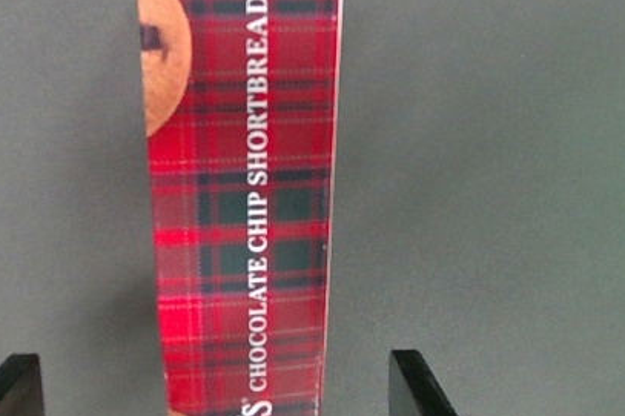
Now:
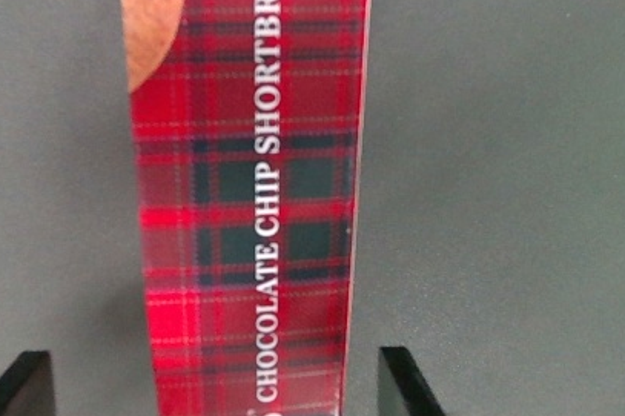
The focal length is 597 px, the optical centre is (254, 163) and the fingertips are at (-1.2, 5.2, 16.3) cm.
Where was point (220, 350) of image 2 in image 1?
[219, 347]
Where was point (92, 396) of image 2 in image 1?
[96, 389]
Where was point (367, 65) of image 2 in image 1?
[338, 112]
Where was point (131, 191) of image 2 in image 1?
[139, 211]
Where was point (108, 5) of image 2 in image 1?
[119, 50]
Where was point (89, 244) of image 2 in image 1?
[99, 257]
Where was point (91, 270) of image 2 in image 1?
[100, 279]
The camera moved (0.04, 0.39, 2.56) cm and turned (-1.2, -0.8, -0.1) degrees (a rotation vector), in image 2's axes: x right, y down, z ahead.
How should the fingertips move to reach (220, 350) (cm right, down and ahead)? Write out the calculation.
Same point in image 1: (219, 347)
Lens distortion: small
Corrected for the turn = (219, 347) rotated by (1.2, 0.8, 0.1) degrees = (227, 333)
Disparity in y = 333 - 350 = -17 px
Pixels from centre = 333 - 163 = 170 px
Depth = (focal length * move down - pixels from centre * move ahead) / disparity = (597 * 0.39 - 170 * 2.56) / (-17) = (232.83 - 435.2) / (-17) = -202.37 / (-17) = 11.9 cm
Right of the camera = (x - centre x) * depth / focal length = (220 - 254) * 11.9 / 597 = -0.7 cm
Down from the camera = (y - centre y) * depth / focal length = (350 - 163) * 11.9 / 597 = 3.7 cm
Offset = (right, down, depth) - fingertips = (-0.7, 3.7, 11.9) - (-1.2, 5.2, 16.3) = (0.5, -1.5, -4.4) cm
Between the fingers? no
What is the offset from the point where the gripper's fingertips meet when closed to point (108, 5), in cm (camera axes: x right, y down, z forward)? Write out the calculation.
Same point in image 1: (119, 50)
Lens distortion: small
Corrected for the turn = (119, 50) rotated by (1.2, 0.8, 0.1) degrees = (127, 37)
Disparity in y = 37 - 5 = 32 px
Pixels from centre = 37 - 163 = -126 px
Depth = (focal length * move down - pixels from centre * move ahead) / disparity = (597 * 0.39 - (-126) * 2.56) / 32 = (232.83 - (-322.56)) / 32 = 555.39 / 32 = 17.4 cm
Right of the camera = (x - centre x) * depth / focal length = (108 - 254) * 17.4 / 597 = -4.3 cm
Down from the camera = (y - centre y) * depth / focal length = (5 - 163) * 17.4 / 597 = -4.6 cm
Offset = (right, down, depth) - fingertips = (-4.3, -4.6, 17.4) - (-1.2, 5.2, 16.3) = (-3.1, -9.8, 1.1) cm
Between the fingers? no
